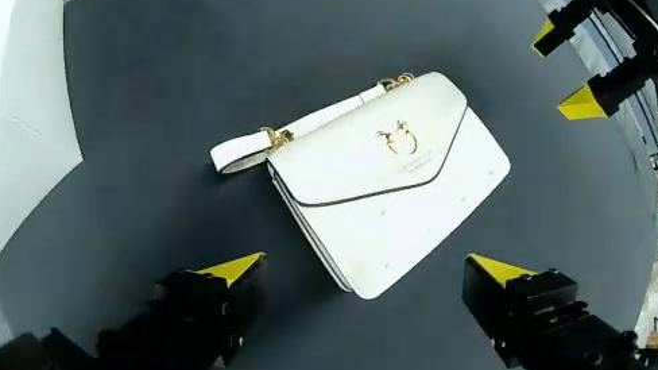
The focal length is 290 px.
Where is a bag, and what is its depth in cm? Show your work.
Position in the image: (384, 180)
Opposite edges: (347, 113), (438, 243)
Size in the image = √((438 - 347)² + (243 - 113)²) = 159 px
True size ≈ 13.5 cm
Distance = focal length · true size / size in the image = 290 · 13.5 / 159 = 24.6 cm
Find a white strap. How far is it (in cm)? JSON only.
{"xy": [240, 153], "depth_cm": 21.7}
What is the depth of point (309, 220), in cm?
20.3
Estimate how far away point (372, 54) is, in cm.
33.2
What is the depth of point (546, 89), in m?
0.44
